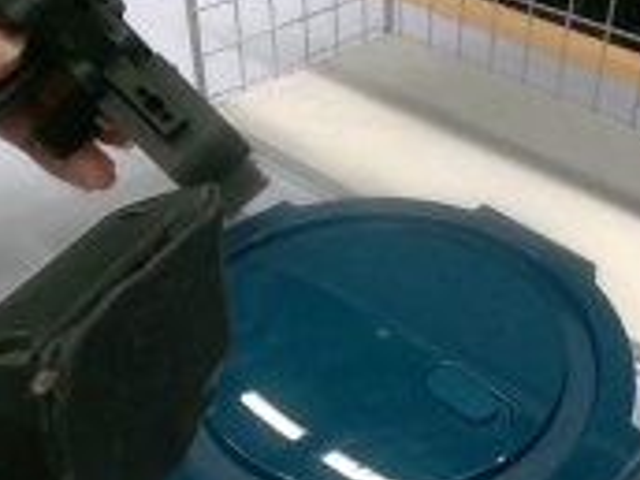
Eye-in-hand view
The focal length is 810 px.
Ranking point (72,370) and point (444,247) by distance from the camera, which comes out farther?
Point (444,247).

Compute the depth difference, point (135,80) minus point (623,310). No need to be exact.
Approx. -0.07 m.

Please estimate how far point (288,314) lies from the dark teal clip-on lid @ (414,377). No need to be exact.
Approx. 0.05 m.

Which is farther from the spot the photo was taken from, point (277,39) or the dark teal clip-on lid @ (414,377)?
Point (277,39).

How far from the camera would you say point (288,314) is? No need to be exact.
Approx. 0.25 m.

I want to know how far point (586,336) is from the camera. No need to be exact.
Approx. 0.24 m.

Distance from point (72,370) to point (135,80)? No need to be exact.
Approx. 0.19 m.

